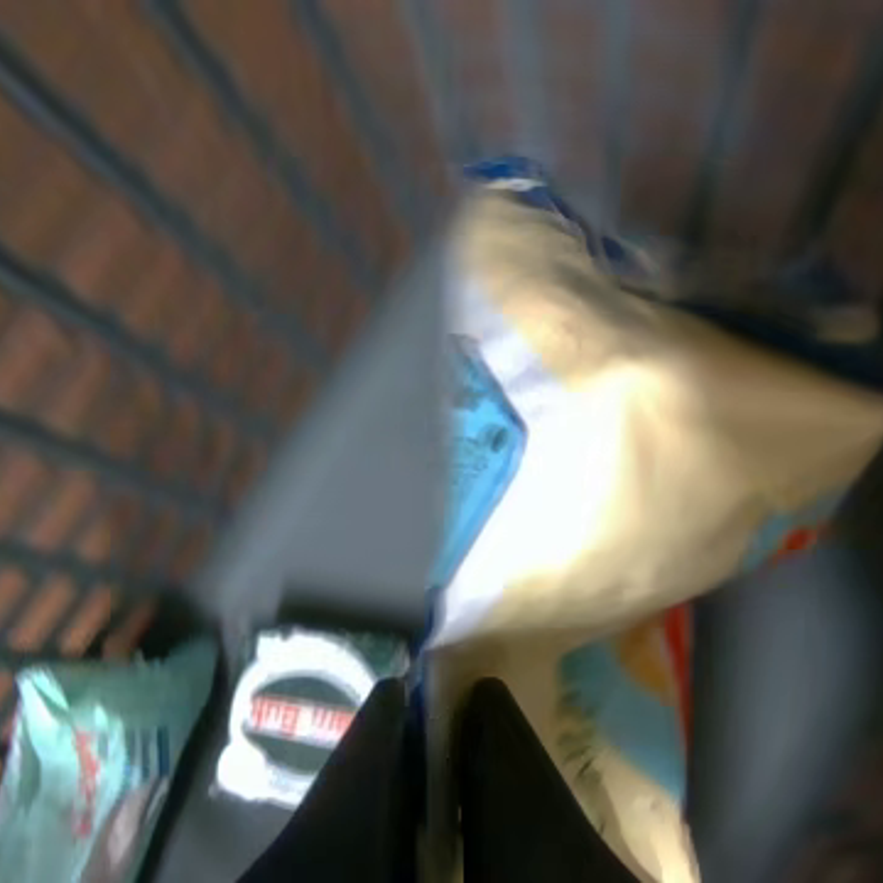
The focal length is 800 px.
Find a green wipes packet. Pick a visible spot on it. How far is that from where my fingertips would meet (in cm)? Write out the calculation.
Where the fingertips would meet: pixel (422, 725), depth ≈ 9.5 cm
Green wipes packet: pixel (106, 714), depth ≈ 26.4 cm
Forward = object depth − fingertip depth = 26.4 − 9.5 = 16.9 cm
Right of the fingertips ≈ -10.7 cm
Down from the fingertips ≈ 5.7 cm
Total distance = √(forward² + right² + down²) = √(16.9² + (-10.7)² + 5.7²) = 20.8 cm
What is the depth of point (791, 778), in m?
0.26
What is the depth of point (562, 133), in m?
0.28
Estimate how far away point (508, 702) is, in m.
0.08
